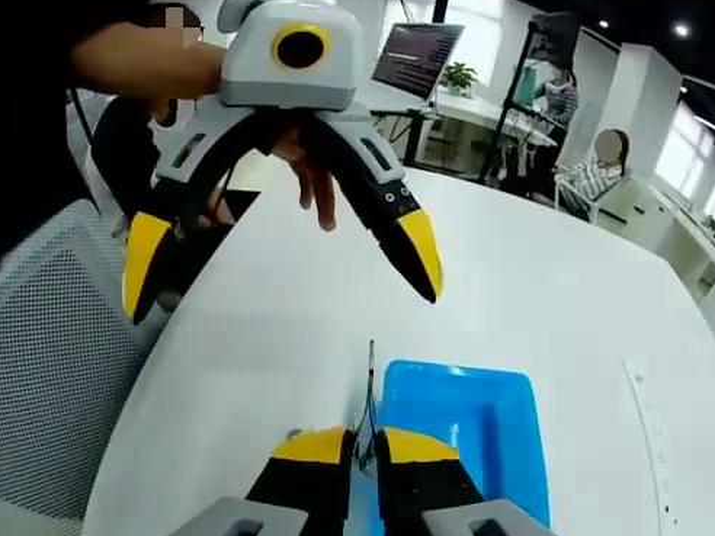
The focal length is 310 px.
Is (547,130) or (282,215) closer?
(282,215)

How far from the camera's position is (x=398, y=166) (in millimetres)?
173

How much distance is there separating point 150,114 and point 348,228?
1.815 feet

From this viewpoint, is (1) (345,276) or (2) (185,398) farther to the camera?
(1) (345,276)

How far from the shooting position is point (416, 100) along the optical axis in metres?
0.674

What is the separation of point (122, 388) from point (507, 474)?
1.173 ft

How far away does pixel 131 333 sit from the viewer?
23.9 centimetres

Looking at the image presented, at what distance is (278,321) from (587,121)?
4.572m

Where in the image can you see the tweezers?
(369, 401)

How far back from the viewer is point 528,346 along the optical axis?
0.307 metres

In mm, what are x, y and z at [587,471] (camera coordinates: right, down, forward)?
(227, 196, 187)

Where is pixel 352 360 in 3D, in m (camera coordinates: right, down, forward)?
(-0.005, 0.084, 0.270)

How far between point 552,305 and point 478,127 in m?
2.261

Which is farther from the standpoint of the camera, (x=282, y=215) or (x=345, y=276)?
(x=282, y=215)

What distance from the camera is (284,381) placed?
0.245 metres

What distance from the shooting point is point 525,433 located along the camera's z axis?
0.609ft

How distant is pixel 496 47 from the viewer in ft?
9.389

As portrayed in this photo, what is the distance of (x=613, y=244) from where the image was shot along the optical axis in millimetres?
588
